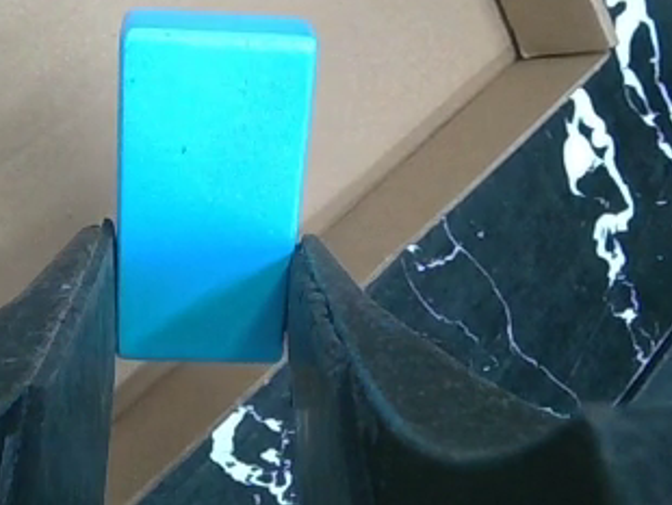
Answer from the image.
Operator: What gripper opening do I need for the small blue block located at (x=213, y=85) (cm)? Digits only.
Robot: 2.8
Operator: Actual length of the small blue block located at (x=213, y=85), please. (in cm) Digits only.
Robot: 5.7
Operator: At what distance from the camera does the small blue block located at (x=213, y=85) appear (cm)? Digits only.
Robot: 12.5
